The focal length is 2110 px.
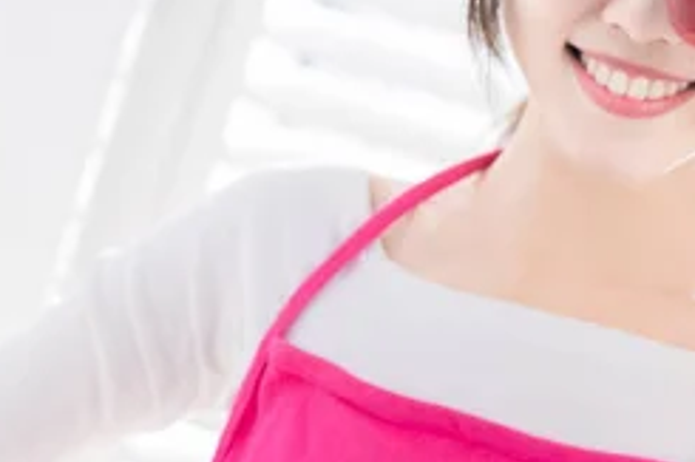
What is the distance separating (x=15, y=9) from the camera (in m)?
2.00

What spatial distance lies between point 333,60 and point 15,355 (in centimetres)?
70

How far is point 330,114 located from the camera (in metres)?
2.02

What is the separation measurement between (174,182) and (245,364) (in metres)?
0.64

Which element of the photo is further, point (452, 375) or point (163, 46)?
point (163, 46)

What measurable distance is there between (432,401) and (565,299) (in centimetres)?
11

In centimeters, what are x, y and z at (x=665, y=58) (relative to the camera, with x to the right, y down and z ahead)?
(18, -10, 121)

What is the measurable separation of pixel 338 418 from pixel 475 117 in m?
0.74

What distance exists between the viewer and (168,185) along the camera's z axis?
205cm

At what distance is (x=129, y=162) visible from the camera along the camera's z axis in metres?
2.05

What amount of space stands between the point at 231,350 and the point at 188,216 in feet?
0.31

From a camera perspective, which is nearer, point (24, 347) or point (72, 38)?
point (24, 347)

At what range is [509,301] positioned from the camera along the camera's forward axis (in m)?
1.34

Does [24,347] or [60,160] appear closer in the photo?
[24,347]

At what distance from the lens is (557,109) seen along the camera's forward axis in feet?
4.14

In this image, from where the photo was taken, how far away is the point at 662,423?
4.18 feet

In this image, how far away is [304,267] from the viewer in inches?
55.0

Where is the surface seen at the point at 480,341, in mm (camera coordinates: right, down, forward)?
(83, 69, 1321)

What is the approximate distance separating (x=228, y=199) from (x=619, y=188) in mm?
270

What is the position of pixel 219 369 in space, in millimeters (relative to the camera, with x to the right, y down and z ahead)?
(-88, 96, 1457)

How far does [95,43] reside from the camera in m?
2.00
